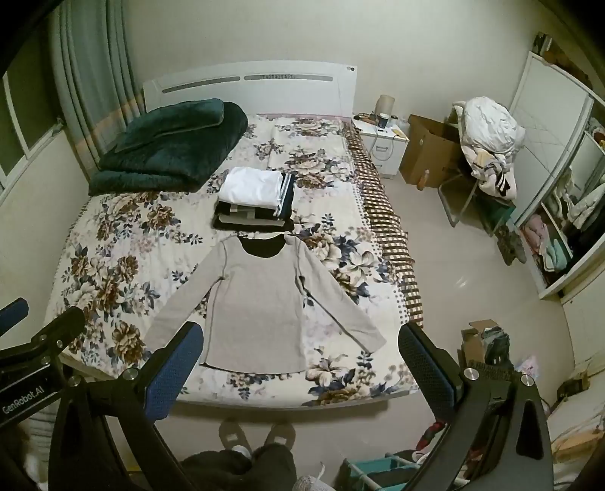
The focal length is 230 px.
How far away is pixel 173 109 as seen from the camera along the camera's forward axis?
3.254 feet

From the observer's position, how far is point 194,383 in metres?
0.569

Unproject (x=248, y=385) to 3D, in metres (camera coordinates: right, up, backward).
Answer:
(-0.149, -0.366, -0.584)

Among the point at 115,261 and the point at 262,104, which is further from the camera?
the point at 262,104

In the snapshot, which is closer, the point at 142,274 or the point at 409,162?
the point at 142,274

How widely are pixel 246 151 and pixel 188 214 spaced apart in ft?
1.764

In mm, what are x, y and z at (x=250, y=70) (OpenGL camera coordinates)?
(-370, 1370, -1270)

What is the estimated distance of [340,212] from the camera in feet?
3.089

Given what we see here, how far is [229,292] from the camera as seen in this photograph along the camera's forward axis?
0.715 meters

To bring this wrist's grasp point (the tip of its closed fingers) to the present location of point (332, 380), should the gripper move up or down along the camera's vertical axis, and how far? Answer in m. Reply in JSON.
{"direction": "down", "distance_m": 0.318}

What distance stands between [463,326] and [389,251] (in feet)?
2.883

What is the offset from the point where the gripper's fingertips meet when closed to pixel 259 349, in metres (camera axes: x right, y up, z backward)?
(-0.123, -0.232, -0.507)

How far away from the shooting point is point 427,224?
1613mm

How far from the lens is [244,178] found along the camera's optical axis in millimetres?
794

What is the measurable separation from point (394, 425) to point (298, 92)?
2.185 metres

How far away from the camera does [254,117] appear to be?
1.459m

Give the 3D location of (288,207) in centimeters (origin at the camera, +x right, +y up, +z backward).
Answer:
(-4.5, 18.5, -84.2)

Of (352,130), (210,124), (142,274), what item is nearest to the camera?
(142,274)

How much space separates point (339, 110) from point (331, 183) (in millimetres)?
966

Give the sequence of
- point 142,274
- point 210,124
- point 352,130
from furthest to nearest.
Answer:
point 352,130 → point 210,124 → point 142,274

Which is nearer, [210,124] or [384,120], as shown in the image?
[210,124]

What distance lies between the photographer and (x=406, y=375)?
23.85 inches

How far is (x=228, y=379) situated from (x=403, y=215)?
1599 millimetres

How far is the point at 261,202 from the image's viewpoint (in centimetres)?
77.1

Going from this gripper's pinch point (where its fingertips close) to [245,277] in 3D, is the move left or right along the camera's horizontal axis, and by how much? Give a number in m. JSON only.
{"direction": "left", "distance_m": 0.182}

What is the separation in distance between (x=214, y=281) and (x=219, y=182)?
543mm

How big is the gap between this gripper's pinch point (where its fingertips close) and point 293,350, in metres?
0.564
